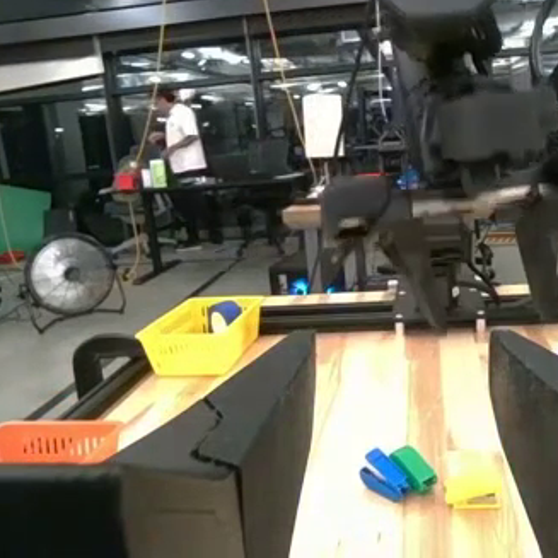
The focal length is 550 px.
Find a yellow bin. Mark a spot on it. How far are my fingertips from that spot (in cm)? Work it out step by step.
Where the fingertips would meet: pixel (406, 352), depth ≈ 11.0 cm
Yellow bin: pixel (190, 352), depth ≈ 65.1 cm
Ahead = object depth - fingertip depth = 65.1 - 11.0 = 54.1 cm
Right of the fingertips ≈ -20.4 cm
Down from the fingertips ≈ 9.5 cm
Straight-line distance = sqrt(ahead^2 + right^2 + down^2) = sqrt(54.1^2 + (-20.4)^2 + 9.5^2) = 58.6 cm
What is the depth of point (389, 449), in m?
0.476
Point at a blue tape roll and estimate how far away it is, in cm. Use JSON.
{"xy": [224, 311], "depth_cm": 73.4}
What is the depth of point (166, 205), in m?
4.648
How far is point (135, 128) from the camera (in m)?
4.824
